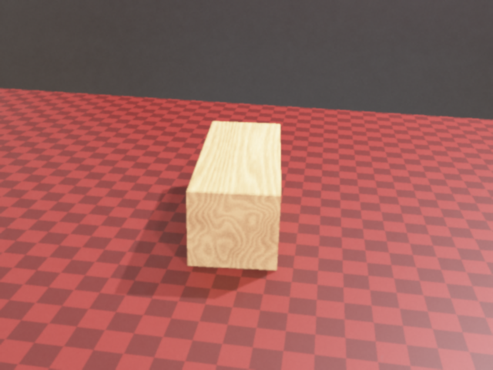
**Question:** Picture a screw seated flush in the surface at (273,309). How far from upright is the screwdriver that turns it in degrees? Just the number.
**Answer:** 0

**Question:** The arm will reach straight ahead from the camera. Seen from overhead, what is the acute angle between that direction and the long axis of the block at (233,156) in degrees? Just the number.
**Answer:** 2

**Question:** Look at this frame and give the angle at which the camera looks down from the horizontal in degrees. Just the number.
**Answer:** 24

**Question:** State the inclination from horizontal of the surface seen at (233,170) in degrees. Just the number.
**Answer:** 0

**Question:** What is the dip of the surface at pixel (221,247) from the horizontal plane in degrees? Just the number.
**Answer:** 90

